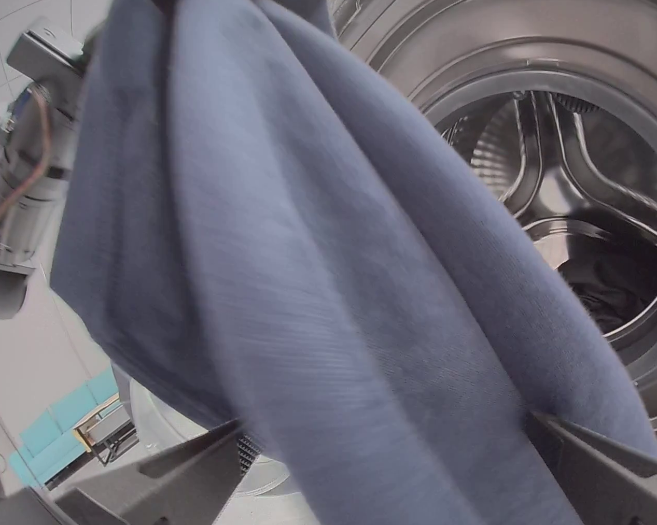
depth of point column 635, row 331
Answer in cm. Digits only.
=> 15.3
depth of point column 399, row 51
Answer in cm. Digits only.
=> 20.5
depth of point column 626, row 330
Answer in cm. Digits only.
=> 16.7
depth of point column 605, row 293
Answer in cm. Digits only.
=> 22.1
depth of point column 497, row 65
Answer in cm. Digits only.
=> 15.3
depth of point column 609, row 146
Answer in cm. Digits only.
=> 26.2
